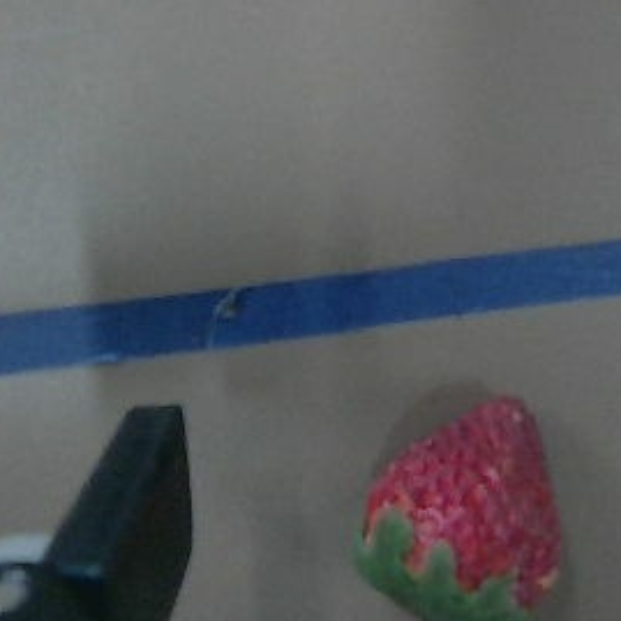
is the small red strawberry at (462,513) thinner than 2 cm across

No

